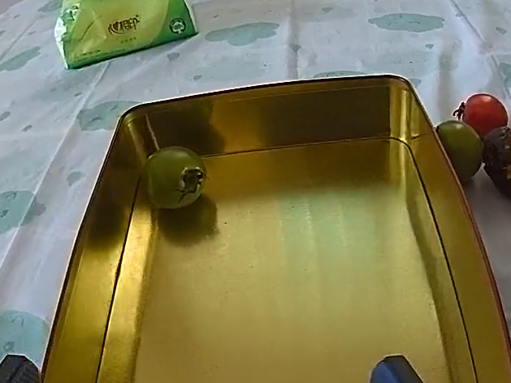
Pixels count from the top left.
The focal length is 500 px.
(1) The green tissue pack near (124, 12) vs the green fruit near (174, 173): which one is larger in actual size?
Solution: the green tissue pack
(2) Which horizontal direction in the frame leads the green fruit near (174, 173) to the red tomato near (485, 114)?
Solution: right
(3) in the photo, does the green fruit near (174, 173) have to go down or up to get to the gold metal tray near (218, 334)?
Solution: down
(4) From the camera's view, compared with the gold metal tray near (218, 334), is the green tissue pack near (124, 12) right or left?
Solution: left
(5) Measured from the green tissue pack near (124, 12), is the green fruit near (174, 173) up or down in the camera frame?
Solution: down
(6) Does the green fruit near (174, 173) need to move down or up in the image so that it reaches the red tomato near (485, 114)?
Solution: up
